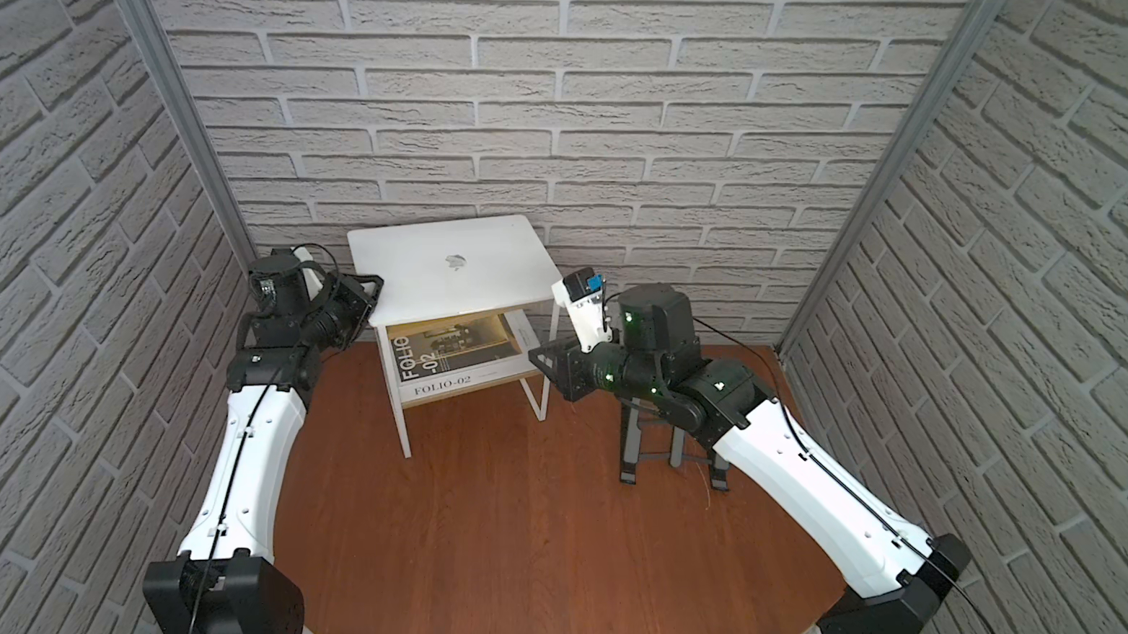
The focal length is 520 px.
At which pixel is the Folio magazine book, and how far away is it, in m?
(468, 354), 0.939 m
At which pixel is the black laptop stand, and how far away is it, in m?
(633, 418), 1.021 m
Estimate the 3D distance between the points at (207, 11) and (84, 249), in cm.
39.9
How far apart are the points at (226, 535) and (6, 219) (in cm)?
44.3
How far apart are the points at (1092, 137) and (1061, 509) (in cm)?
43.7
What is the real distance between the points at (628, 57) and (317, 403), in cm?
86.2
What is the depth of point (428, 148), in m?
0.909
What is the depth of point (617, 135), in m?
0.893
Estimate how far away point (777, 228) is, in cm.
103.4
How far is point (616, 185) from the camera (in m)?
0.967
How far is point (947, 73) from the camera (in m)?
0.790
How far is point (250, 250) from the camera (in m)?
1.047
